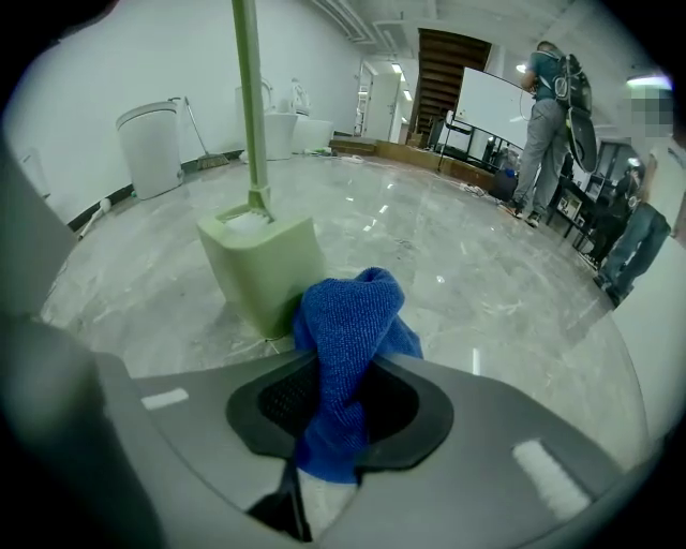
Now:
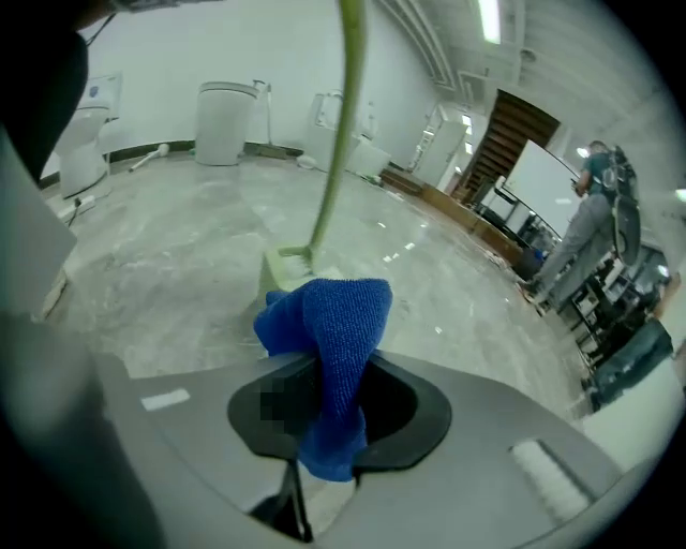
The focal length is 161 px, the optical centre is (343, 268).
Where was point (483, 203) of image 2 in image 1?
[440, 141]
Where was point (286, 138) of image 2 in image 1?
[223, 144]
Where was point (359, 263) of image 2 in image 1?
[340, 220]
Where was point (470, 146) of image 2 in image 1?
[408, 92]
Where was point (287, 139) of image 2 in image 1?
[225, 145]
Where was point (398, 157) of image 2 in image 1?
[341, 124]
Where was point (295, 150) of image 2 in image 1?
[235, 152]
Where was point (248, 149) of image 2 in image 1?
[187, 168]
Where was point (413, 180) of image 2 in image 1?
[364, 141]
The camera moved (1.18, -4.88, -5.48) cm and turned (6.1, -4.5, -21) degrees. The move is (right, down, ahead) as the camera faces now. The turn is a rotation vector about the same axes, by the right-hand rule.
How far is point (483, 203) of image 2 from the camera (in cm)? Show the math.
Same point in image 1: (440, 141)
Lens distortion: too large to triangulate
Depth ≈ 261.0 cm
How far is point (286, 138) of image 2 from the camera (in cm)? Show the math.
Same point in image 1: (223, 144)
Lens distortion: too large to triangulate
Depth ≈ 150.9 cm
